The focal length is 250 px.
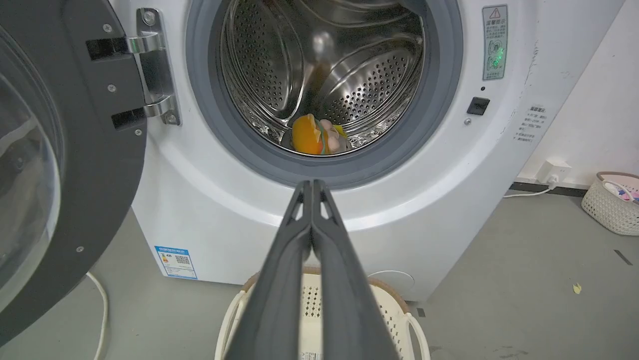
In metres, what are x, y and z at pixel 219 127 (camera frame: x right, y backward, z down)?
(-0.138, -0.347, -0.065)

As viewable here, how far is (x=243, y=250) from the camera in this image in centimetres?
47.4

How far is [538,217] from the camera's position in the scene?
0.885 m

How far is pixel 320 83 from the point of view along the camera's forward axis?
2.163 feet

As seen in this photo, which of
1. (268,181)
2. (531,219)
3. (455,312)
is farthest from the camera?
(531,219)

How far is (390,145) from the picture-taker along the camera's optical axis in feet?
1.235

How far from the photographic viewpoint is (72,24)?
0.205m

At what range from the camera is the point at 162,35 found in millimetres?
280

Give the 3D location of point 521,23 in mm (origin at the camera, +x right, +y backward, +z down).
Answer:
(225, -254, -164)

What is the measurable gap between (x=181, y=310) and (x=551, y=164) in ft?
4.382

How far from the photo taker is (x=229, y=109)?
0.366 meters

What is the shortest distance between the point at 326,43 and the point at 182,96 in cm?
41.8

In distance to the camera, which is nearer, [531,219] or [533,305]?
[533,305]

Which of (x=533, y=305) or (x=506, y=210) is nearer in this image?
(x=533, y=305)

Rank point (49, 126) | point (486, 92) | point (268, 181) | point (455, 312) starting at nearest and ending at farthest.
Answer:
1. point (49, 126)
2. point (486, 92)
3. point (268, 181)
4. point (455, 312)

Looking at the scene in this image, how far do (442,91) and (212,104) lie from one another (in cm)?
30.0

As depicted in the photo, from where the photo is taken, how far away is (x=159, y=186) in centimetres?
39.1

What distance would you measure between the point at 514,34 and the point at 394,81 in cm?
36.5

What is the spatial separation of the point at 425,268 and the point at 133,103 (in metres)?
0.545

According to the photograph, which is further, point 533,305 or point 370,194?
point 533,305

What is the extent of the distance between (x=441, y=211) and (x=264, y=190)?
0.292m

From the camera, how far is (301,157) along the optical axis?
1.482ft

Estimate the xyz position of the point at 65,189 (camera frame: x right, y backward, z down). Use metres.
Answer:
(-0.261, -0.244, 0.016)
